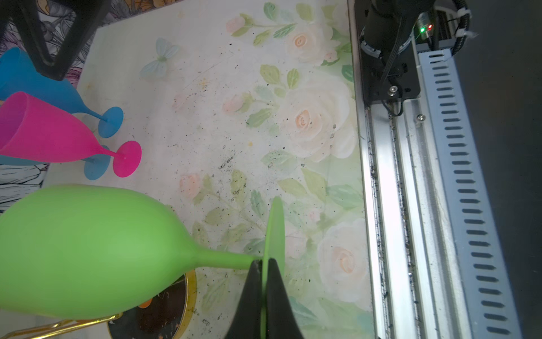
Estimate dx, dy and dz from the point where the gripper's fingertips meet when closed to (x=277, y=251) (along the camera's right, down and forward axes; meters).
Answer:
(0.009, -0.003, 0.017)

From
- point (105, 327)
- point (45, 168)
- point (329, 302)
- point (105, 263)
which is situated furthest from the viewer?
point (45, 168)

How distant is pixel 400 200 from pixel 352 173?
66 mm

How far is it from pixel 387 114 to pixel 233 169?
0.250 meters

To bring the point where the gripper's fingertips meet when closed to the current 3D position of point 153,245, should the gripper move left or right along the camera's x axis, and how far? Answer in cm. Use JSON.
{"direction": "left", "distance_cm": 5.7}

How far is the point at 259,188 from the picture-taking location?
0.995 feet

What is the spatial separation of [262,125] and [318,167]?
119 mm

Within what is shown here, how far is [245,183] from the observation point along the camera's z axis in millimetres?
312

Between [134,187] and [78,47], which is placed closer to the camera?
[78,47]

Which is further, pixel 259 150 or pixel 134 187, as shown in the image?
pixel 134 187

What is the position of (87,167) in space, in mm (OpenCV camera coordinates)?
(-402, 10, 433)

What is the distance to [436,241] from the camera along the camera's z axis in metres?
0.225

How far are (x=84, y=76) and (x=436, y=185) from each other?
820 millimetres

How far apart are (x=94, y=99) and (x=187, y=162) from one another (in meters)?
0.360

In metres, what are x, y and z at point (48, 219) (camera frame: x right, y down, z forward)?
(-0.106, 0.026, 0.094)

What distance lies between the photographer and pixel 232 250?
289 millimetres

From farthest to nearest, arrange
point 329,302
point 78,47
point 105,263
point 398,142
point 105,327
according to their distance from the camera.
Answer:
point 105,327 → point 398,142 → point 329,302 → point 78,47 → point 105,263

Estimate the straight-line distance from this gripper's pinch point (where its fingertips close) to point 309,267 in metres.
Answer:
0.189

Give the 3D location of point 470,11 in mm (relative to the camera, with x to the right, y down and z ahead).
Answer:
(296, -202, 273)

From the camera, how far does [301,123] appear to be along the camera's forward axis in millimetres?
312

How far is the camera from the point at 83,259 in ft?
0.294

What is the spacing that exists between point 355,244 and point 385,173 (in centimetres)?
9.8

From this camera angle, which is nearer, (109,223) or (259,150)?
(109,223)

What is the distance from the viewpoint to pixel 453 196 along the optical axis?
231 millimetres

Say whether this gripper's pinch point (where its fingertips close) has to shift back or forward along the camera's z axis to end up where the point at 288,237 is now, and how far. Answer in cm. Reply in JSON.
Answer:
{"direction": "forward", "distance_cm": 17.7}

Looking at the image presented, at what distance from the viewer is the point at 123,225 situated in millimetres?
98

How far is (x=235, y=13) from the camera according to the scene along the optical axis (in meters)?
0.426
